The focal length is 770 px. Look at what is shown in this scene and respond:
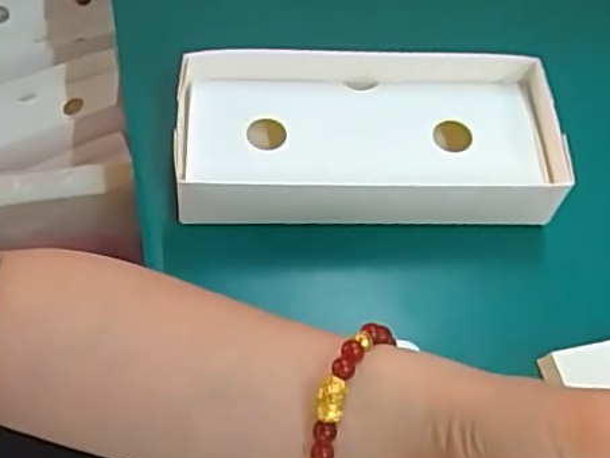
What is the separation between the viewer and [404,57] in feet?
1.313

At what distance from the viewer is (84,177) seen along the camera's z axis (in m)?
0.483

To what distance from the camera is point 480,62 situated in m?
0.402

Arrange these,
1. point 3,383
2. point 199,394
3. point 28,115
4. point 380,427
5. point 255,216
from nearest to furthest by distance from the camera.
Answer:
point 380,427
point 199,394
point 3,383
point 255,216
point 28,115

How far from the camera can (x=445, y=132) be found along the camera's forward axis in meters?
0.400

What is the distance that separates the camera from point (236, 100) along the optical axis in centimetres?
40.1

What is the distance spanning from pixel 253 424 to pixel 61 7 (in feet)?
2.465

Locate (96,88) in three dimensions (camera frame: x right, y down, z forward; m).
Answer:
(-0.183, -0.123, 0.674)

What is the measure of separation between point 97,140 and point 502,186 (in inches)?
15.16

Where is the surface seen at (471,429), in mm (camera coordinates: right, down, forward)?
(48, 58, 223)

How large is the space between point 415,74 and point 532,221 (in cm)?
9.7

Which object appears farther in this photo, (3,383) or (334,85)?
(334,85)

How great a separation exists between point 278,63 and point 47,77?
0.361 m

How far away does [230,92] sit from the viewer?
0.403 metres

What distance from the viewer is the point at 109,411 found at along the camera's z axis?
0.298 m

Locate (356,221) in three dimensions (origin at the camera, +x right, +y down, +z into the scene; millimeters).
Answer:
(26, -4, 386)

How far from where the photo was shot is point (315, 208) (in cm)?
37.3

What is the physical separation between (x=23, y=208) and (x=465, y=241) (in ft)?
0.884

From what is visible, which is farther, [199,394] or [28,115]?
[28,115]

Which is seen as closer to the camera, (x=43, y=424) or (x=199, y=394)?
(x=199, y=394)

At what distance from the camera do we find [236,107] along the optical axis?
1.307 ft

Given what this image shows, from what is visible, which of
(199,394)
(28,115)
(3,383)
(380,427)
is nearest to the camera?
(380,427)

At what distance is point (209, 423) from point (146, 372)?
30 millimetres
